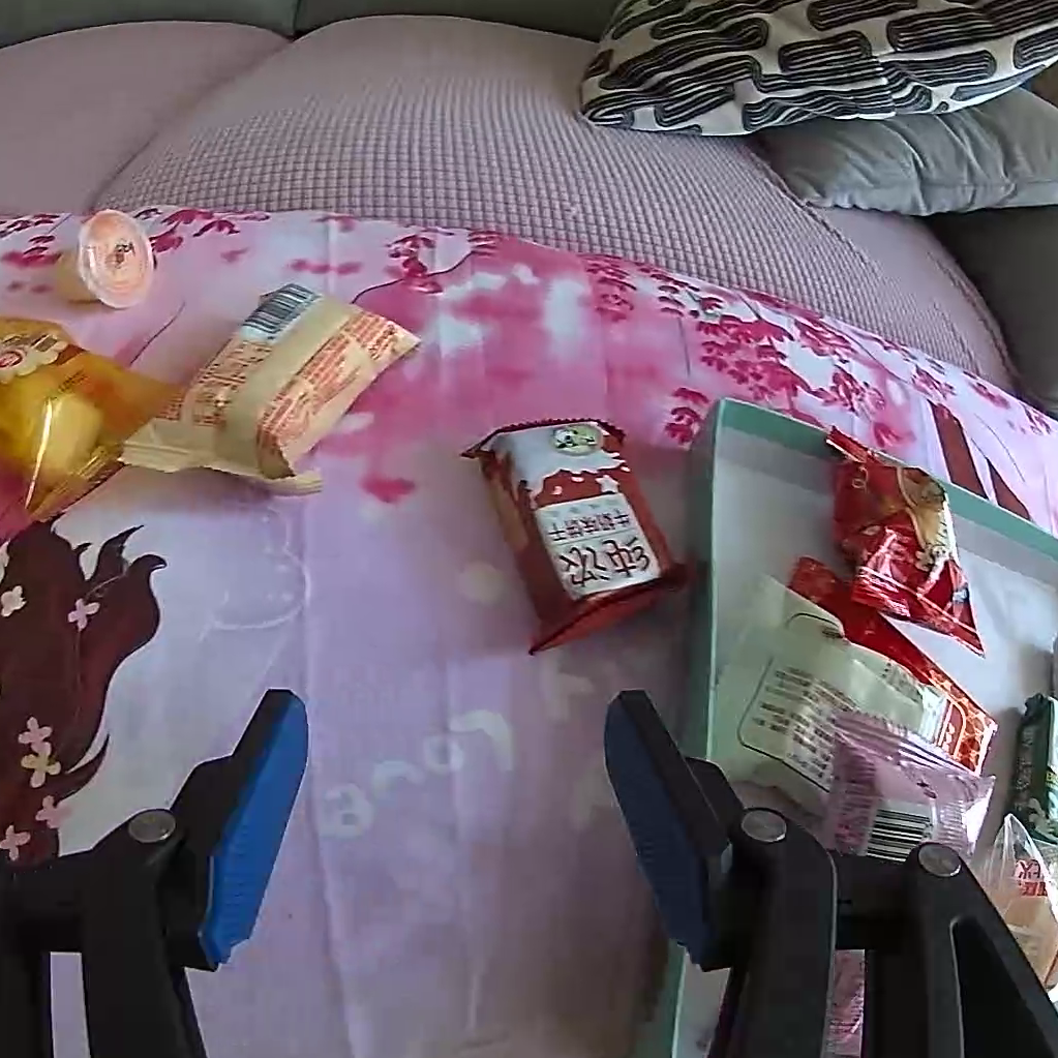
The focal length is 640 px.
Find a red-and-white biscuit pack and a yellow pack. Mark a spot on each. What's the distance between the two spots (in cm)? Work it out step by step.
Red-and-white biscuit pack: pixel (574, 535), depth ≈ 18.6 cm
Yellow pack: pixel (36, 405), depth ≈ 16.7 cm
Difference across the image ≈ 17.3 cm
Depth difference = 18.6 − 16.7 = 1.9 cm
Straight-line distance = √(difference across the image² + depth difference²) = √(17.3² + 1.9²) = 17.4 cm
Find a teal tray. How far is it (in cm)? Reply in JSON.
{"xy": [702, 554], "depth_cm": 18.7}
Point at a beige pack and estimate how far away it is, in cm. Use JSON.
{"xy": [289, 378], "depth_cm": 18.5}
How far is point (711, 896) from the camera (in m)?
0.067
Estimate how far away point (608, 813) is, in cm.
16.4
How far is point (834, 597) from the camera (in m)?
0.199
